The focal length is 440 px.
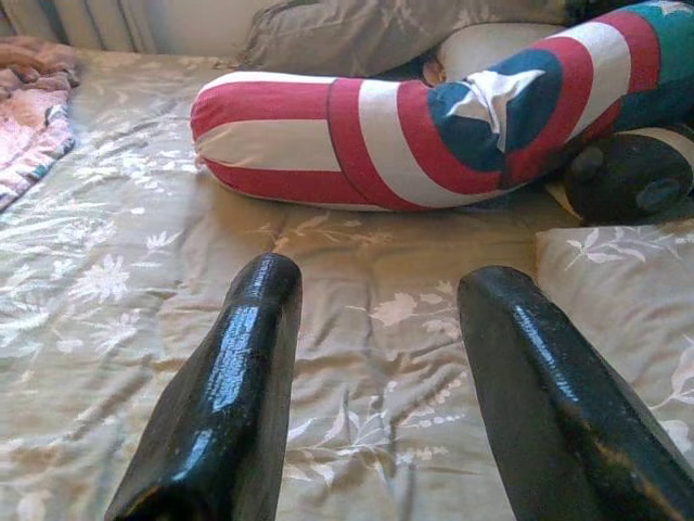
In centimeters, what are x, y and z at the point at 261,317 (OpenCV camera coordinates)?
(-1.5, 0.9, 7.2)

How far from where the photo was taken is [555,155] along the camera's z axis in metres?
0.69

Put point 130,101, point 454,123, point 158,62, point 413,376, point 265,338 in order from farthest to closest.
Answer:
1. point 158,62
2. point 130,101
3. point 454,123
4. point 413,376
5. point 265,338

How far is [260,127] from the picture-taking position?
0.66 m

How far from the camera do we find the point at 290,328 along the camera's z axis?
0.286 ft

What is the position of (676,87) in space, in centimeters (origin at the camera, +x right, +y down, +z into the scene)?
(50.5, -27.1, 67.0)

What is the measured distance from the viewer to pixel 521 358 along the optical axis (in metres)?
0.07

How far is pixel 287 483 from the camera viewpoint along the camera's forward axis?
0.42 m

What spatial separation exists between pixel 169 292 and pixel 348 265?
26.0cm

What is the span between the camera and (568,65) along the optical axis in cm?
65.6

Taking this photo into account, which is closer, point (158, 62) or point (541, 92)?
point (541, 92)

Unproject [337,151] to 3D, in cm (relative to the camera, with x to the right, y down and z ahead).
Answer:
(-2.1, -16.3, 64.7)

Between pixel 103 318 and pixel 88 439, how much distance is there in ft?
0.55

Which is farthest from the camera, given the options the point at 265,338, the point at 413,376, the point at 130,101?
the point at 130,101

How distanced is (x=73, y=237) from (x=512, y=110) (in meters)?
0.70

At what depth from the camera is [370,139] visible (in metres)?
0.64

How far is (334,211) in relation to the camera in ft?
2.47

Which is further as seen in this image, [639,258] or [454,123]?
[454,123]

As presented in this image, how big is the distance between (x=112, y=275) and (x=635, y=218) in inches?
30.00

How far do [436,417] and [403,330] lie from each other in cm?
12.9

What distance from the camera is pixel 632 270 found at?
1.756 ft

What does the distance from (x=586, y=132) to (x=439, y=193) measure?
0.25 meters

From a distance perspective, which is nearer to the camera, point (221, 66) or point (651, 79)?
point (651, 79)
